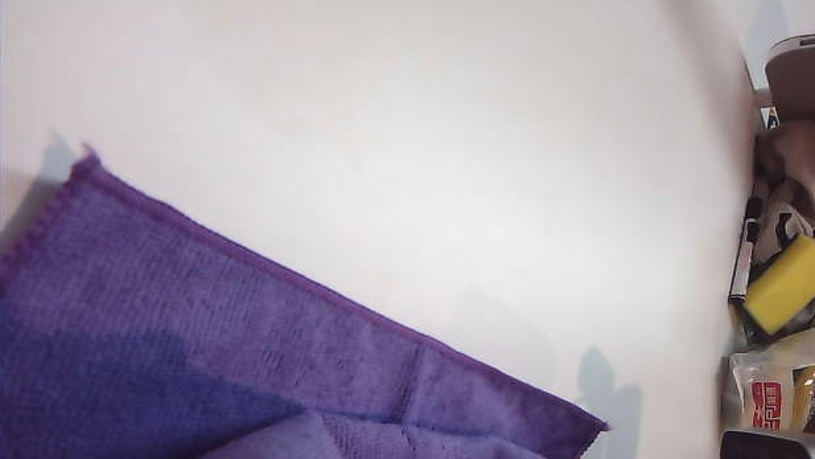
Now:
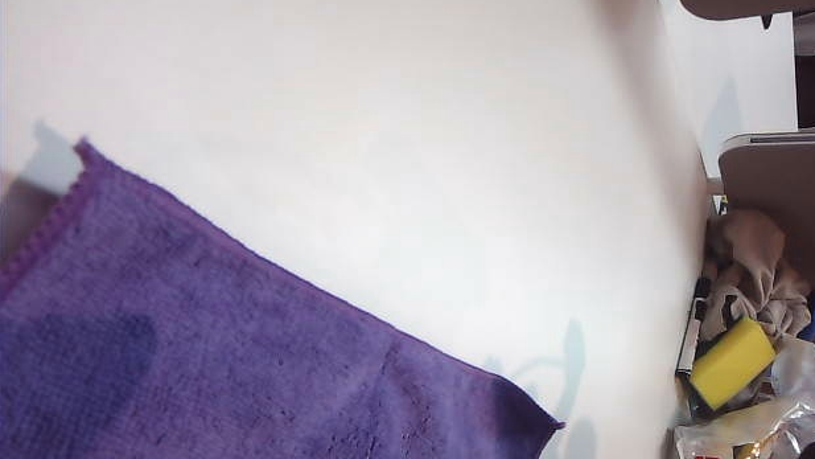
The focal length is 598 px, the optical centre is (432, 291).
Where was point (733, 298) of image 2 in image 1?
[787, 216]
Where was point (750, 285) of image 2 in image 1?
[805, 201]
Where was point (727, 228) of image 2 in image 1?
[777, 142]
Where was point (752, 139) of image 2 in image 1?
[801, 42]
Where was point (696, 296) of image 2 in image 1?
[747, 218]
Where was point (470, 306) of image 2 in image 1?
[508, 242]
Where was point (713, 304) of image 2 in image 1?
[766, 225]
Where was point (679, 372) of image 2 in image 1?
[732, 298]
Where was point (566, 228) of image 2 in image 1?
[604, 153]
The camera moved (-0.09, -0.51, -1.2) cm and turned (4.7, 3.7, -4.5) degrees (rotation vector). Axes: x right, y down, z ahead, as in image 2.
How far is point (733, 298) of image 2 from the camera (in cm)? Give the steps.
Match in image 1: (787, 216)
Lens distortion: small
With the camera's turn undone = (787, 216) rotated by (-4.7, -3.7, 4.5) degrees = (738, 293)
Shift in x = 738 - 733 = 5 px, too small to triangulate
Estimated depth ≈ 74.8 cm
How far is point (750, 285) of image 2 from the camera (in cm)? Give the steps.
Match in image 1: (805, 201)
Lens distortion: small
With the camera's turn undone = (805, 201) rotated by (-4.7, -3.7, 4.5) degrees = (755, 280)
Shift in x = 755 - 750 = 5 px, too small to triangulate
Estimated depth ≈ 75.7 cm
